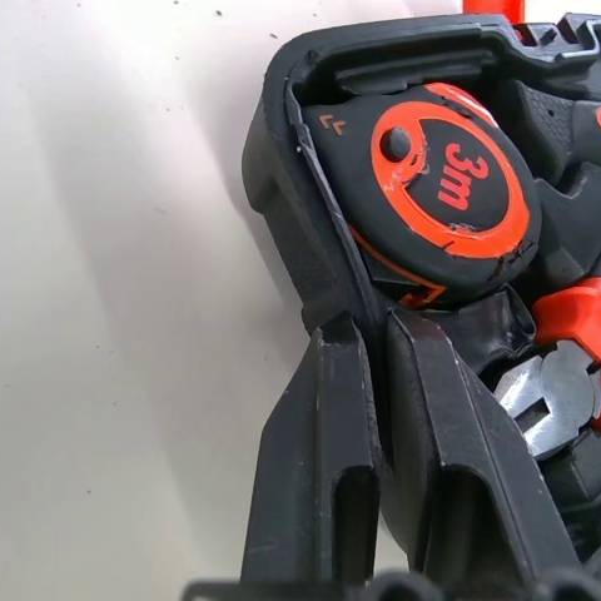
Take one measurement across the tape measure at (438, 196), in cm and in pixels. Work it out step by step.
True size ≈ 5.1 cm
Edges: (390, 96), (484, 292)
Size in the image = √((484 - 390)² + (292 - 96)²) = 217 px
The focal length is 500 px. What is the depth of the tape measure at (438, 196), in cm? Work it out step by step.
Depth = focal length × true size / size in the image = 500 × 5.1 / 217 = 11.8 cm
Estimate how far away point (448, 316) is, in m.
0.114
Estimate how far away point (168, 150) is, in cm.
12.3
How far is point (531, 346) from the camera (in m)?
0.123
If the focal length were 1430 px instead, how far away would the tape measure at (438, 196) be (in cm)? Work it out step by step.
Depth = focal length × true size / size in the image = 1430 × 5.1 / 217 = 33.6 cm
